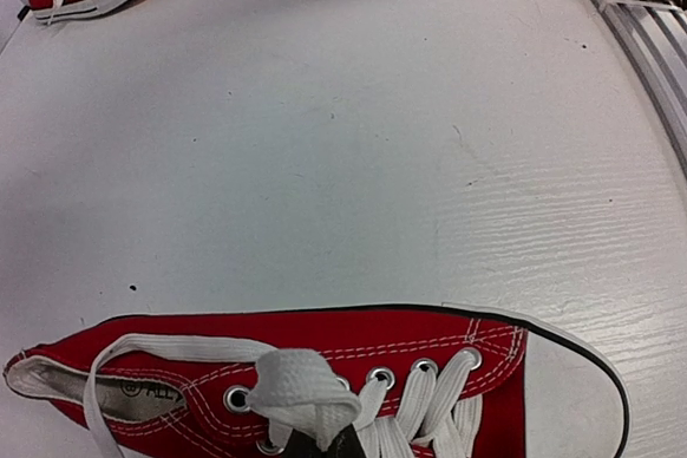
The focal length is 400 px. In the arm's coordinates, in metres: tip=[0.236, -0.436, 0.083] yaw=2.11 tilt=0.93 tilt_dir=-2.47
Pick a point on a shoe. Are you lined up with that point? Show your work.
Shoe: at (483, 413)
Spot straight below the gripper: (360, 426)
Offset right in the picture ≈ 0.046 m
Offset up in the picture ≈ 0.001 m
Picture right, in the arm's axes = (cos(yaw), sin(yaw)) = (cos(2.11), sin(2.11)) = (-0.513, 0.858)
Picture up, in the arm's axes = (-sin(yaw), cos(yaw)) = (-0.858, -0.513)
Move = offset right × picture right + offset up × picture up = 0.046 × (-0.513, 0.858) + 0.001 × (-0.858, -0.513) = (-0.024, 0.039) m
Goal = tip + move = (0.236, -0.436) + (-0.024, 0.039) = (0.212, -0.397) m
Distance to move = √((-0.024)² + 0.039²) = 0.046 m
Lined up (within 0.02 m)? 0.046 ≥ 0.02, so no
